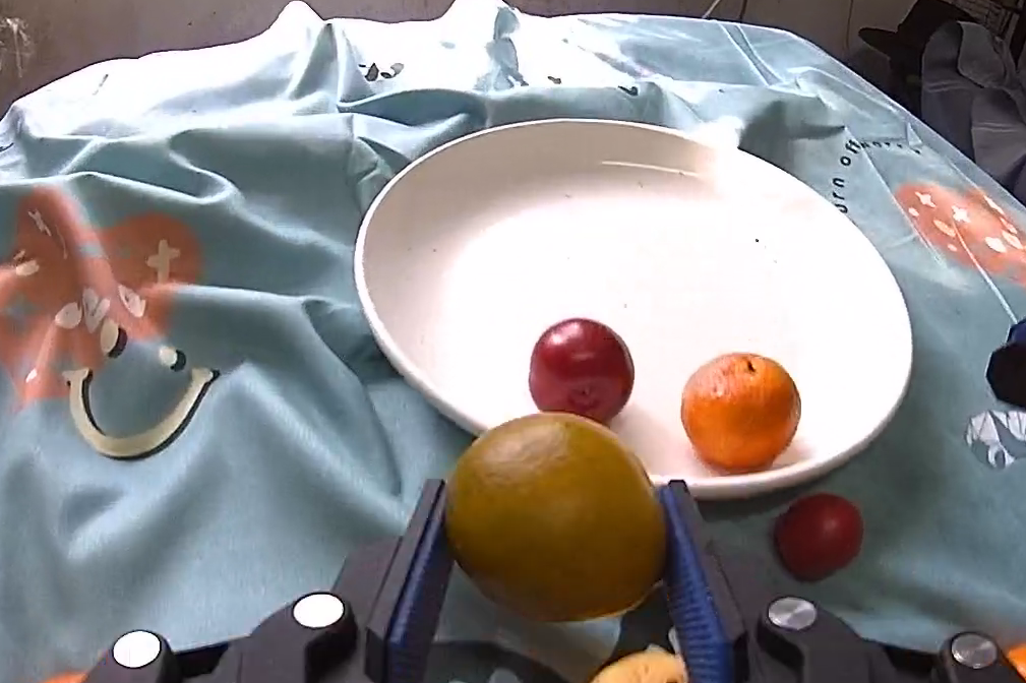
If you number the objects in this photo along a horizontal line so that the yellow fruit at pixel <555, 522> gets a larger number than the orange at pixel <742, 402>, do you start counting from the left or right? Answer in JSON. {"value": "right"}
Which way, leftward or rightward in the camera's view, must the orange at pixel <742, 402> be slid to knock into the yellow fruit at pixel <555, 522>? Answer in JSON. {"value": "leftward"}
After exchanging the positions of the orange at pixel <742, 402> and the yellow fruit at pixel <555, 522>, would the camera see the yellow fruit at pixel <555, 522> as the more distant of the two? Answer in JSON. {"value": "yes"}
